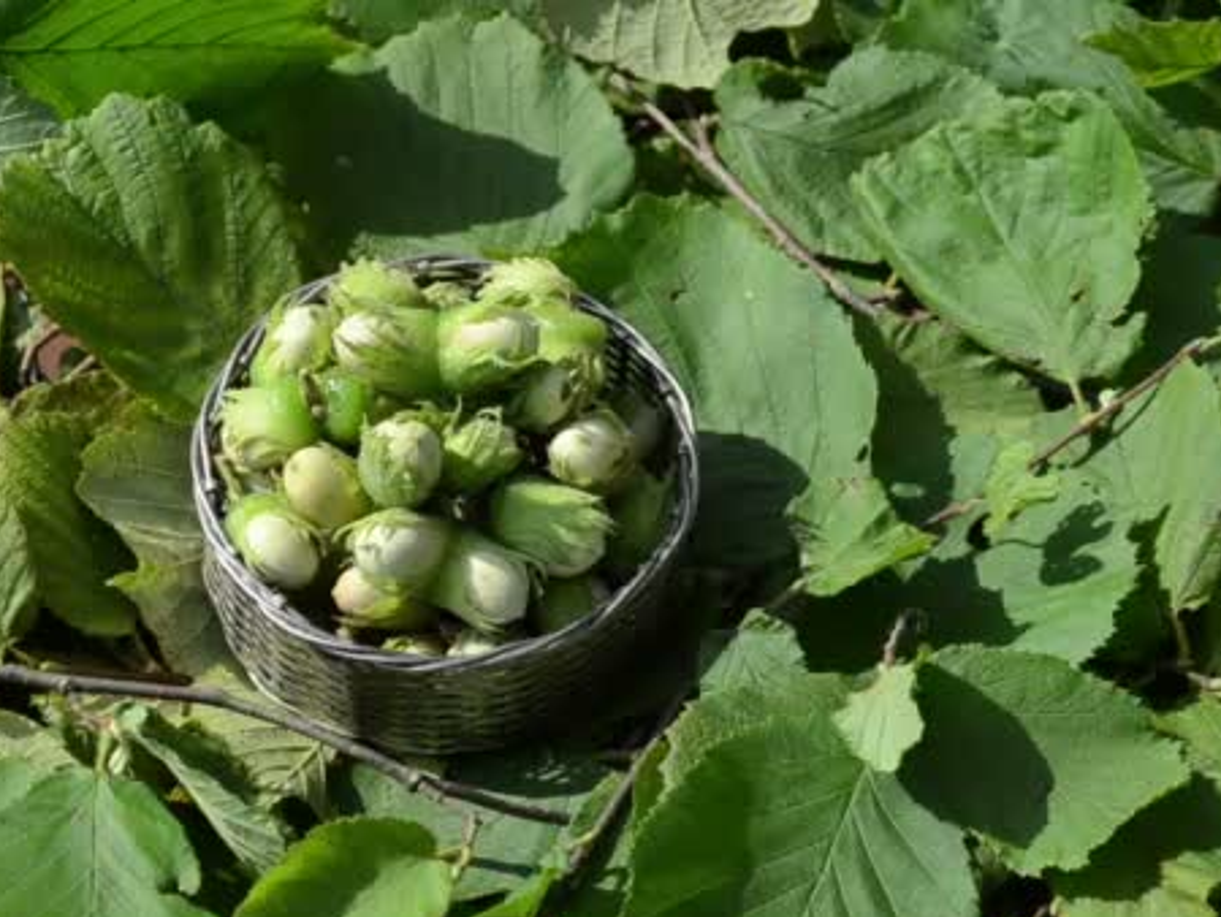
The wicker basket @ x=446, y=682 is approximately 0.116 m in width.
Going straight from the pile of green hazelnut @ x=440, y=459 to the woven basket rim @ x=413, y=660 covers 0.046 m.
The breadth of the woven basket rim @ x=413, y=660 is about 0.116 m.
